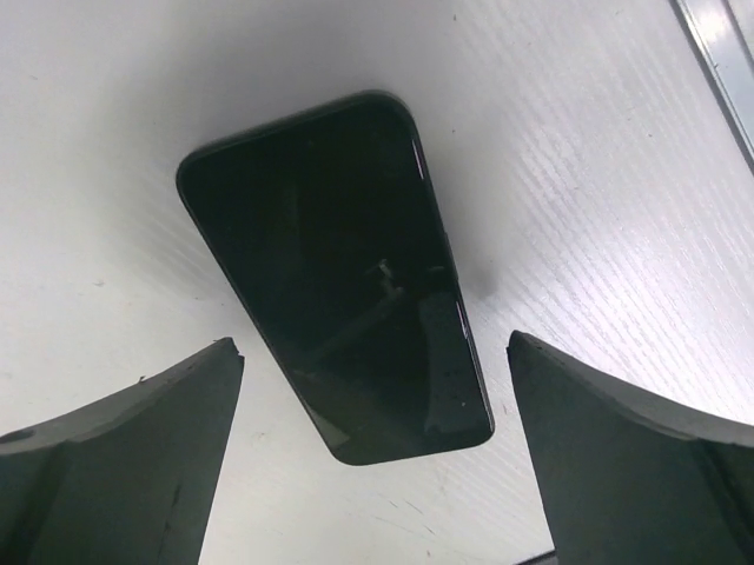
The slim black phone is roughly 70 mm across.
